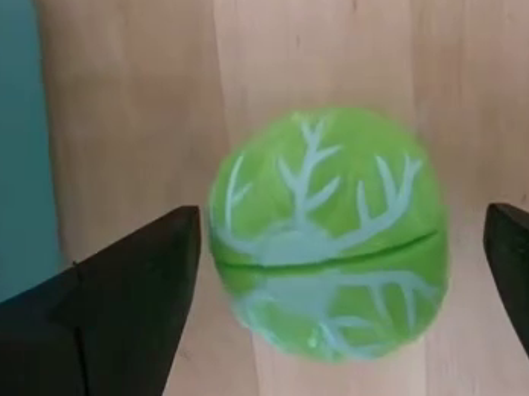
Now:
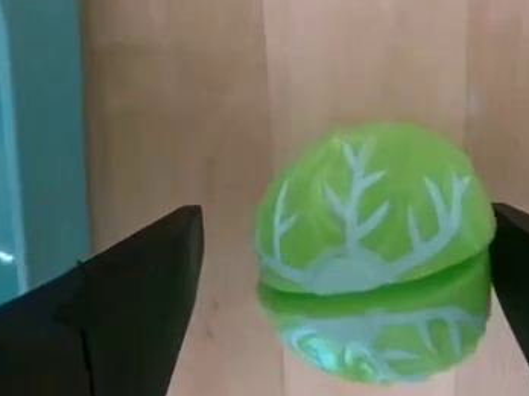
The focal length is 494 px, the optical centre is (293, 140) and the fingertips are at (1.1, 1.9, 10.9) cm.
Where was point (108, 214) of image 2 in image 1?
[78, 237]
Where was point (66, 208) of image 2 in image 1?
[31, 230]
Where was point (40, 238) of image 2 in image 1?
[4, 257]
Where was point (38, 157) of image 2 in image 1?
out of view
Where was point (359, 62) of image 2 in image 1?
[311, 82]
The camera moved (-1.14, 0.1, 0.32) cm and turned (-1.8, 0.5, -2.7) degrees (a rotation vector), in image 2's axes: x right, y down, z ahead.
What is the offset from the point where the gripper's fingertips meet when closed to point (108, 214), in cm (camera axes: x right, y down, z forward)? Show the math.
Match in image 1: (78, 237)
Lens distortion: small
With the camera's turn undone = (78, 237) rotated by (1.8, -0.5, 2.7) degrees = (70, 211)
Parallax in x = 70 − 108 = -38 px
Pixels from centre = 70 − 293 = -223 px
Depth = (focal length × move right − pixels from centre × move ahead) / parallax = (494 × (-1.14) − (-223) × 0.32) / (-38) = (-563.16 − (-71.36)) / (-38) = -491.8 / (-38) = 12.9 cm
Right of the camera = (x − centre x) × depth / focal length = (108 − 293) × 12.9 / 494 = -4.8 cm
Down from the camera = (y − centre y) × depth / focal length = (214 − 140) × 12.9 / 494 = 1.9 cm
Offset = (right, down, depth) − fingertips = (-4.8, 1.9, 12.9) − (1.1, 1.9, 10.9) = (-5.9, 0.0, 2.0) cm
Between the fingers? no
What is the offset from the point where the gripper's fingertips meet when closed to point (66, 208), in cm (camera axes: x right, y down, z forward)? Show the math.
Match in image 1: (31, 230)
Lens distortion: small
With the camera's turn undone = (31, 230) rotated by (1.8, -0.5, 2.7) degrees = (23, 202)
Parallax in x = 23 − 66 = -43 px
Pixels from centre = 23 − 293 = -270 px
Depth = (focal length × move right − pixels from centre × move ahead) / parallax = (494 × (-1.14) − (-270) × 0.32) / (-43) = (-563.16 − (-86.4)) / (-43) = -476.76 / (-43) = 11.1 cm
Right of the camera = (x − centre x) × depth / focal length = (66 − 293) × 11.1 / 494 = -5.1 cm
Down from the camera = (y − centre y) × depth / focal length = (208 − 140) × 11.1 / 494 = 1.5 cm
Offset = (right, down, depth) − fingertips = (-5.1, 1.5, 11.1) − (1.1, 1.9, 10.9) = (-6.2, -0.4, 0.2) cm
Between the fingers? no
